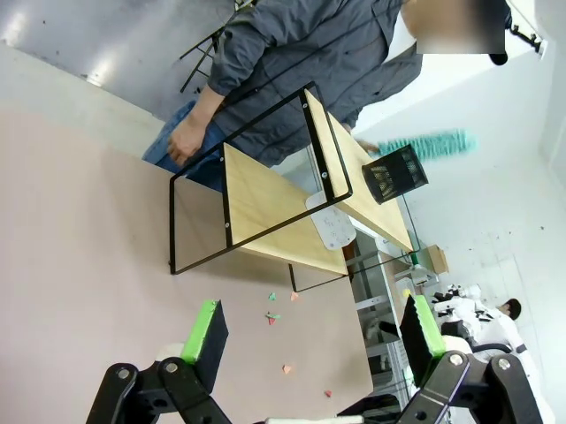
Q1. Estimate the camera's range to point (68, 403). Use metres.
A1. 0.307m

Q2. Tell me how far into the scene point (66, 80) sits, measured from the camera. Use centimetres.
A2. 134.7cm

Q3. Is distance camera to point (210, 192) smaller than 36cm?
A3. no

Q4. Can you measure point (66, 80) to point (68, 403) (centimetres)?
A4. 168.9cm

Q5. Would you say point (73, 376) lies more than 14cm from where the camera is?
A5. yes

